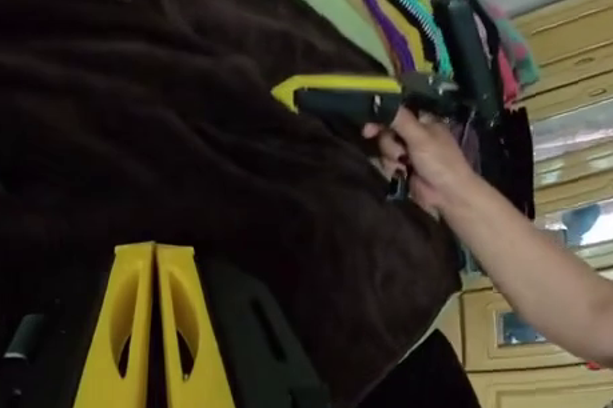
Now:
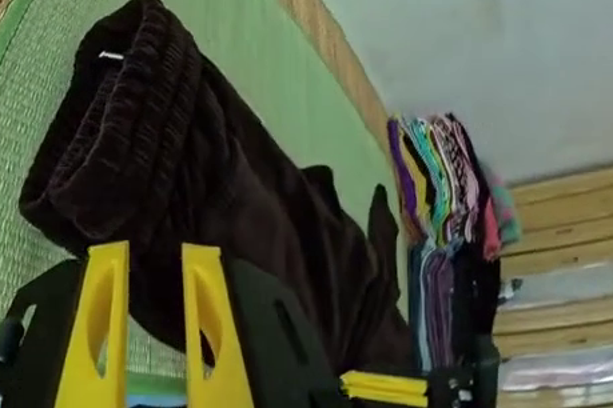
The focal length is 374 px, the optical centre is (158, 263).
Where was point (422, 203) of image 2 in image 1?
[421, 60]
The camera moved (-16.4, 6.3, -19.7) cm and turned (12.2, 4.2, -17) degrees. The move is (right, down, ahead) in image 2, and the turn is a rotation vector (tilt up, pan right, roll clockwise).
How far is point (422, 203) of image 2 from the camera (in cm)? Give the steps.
Same point in image 1: (421, 60)
Lens distortion: too large to triangulate
Depth ≈ 124.6 cm
